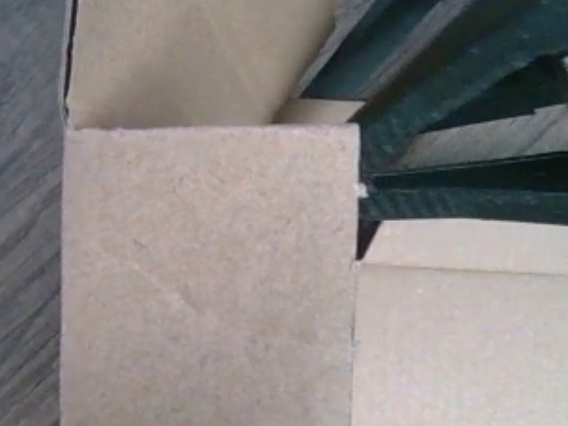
(1) Straight-line distance, the spot at (x=258, y=376) to the spot at (x=475, y=382) in centimetres? Round it. Return JSON.
Solution: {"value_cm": 16}
(2) Quick one: depth of the spot at (x=258, y=376) in centimetres? Round it. Return JSON.
Solution: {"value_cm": 7}
(3) Report the point-to-point distance between the spot at (x=8, y=404) and the spot at (x=144, y=363). (Unit: centimetres) Round it. Return JSON.
Solution: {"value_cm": 16}
(4) The spot at (x=477, y=369) and the spot at (x=296, y=195): distance in centimetres? Round it. Return JSON.
Solution: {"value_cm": 16}
(5) Estimate how far from the lens the spot at (x=475, y=382) is. (Unit: centimetres) Round it. Return JSON.
Solution: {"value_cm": 22}
(6) Depth to the spot at (x=8, y=404), please. (Unit: centimetres) Round it. Return JSON.
Solution: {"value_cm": 21}
